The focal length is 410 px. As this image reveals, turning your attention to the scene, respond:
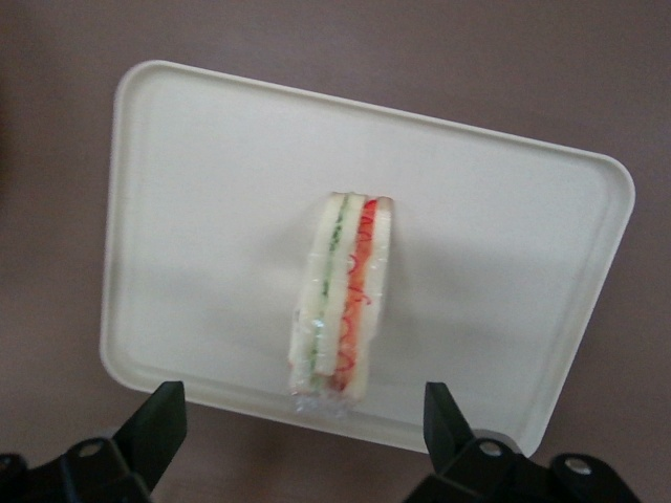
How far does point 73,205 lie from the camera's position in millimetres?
316

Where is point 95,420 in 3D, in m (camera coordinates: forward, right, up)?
(0.363, -0.218, -0.147)

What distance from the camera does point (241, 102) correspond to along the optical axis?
0.289 meters

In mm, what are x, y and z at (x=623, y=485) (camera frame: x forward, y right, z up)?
(90, 63, -51)

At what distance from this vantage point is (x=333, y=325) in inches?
9.35

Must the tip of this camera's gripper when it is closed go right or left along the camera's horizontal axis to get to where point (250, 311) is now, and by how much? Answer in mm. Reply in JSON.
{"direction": "left", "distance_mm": 59}

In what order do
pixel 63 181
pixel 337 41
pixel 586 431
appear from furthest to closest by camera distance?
pixel 586 431 → pixel 63 181 → pixel 337 41

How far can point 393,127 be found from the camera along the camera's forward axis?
28.8 centimetres

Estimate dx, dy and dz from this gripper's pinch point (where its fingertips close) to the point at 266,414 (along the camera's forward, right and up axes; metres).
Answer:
(0.188, -0.050, -0.084)

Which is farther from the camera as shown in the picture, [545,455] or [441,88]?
[545,455]

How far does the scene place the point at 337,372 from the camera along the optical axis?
0.793 feet

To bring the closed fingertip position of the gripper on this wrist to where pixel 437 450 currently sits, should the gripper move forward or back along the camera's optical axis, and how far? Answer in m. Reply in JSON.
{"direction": "back", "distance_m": 0.037}

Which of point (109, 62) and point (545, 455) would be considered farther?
point (545, 455)

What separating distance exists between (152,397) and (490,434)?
304mm

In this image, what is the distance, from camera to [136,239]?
1.044 ft

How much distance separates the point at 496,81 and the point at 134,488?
0.981 feet

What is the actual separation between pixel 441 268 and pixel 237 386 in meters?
0.197

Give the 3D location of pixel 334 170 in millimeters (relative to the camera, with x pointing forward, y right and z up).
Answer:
(298, -2, 63)

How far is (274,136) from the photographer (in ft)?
0.965

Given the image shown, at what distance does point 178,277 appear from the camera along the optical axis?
1.064 feet

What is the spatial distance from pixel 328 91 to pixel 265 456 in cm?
31.1

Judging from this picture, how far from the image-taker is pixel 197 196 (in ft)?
1.010

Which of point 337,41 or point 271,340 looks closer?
point 337,41

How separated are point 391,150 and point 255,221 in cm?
11.5

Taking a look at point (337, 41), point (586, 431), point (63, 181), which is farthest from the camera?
point (586, 431)

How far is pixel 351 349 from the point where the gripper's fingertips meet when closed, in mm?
79

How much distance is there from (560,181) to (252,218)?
22.8cm
